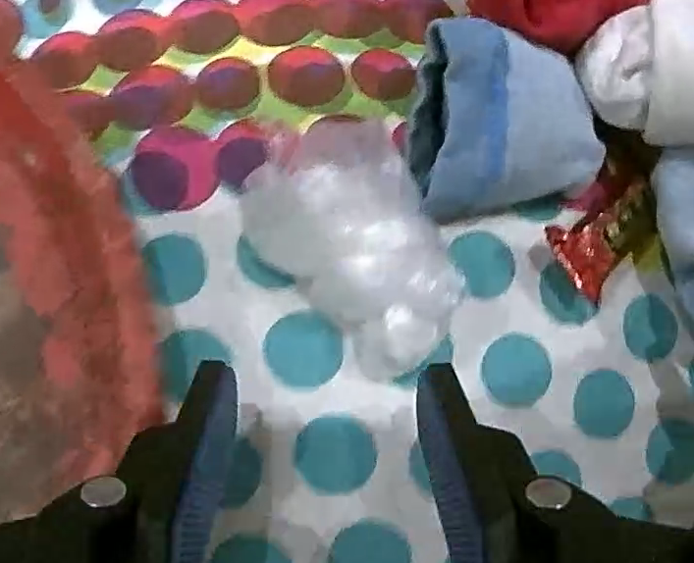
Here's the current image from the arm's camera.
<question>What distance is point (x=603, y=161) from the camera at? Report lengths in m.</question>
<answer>I'd say 0.190 metres.</answer>
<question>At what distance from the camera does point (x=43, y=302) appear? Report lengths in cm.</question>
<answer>Somewhere near 18.0 centimetres.</answer>
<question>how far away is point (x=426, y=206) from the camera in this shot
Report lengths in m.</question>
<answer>Roughly 0.188 metres.</answer>
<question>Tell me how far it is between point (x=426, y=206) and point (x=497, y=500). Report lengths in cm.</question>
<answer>approx 12.1 centimetres</answer>
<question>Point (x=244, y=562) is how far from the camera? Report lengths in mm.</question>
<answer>The camera is 162 millimetres from point (x=244, y=562).</answer>
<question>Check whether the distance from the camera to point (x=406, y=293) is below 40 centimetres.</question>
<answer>Yes</answer>
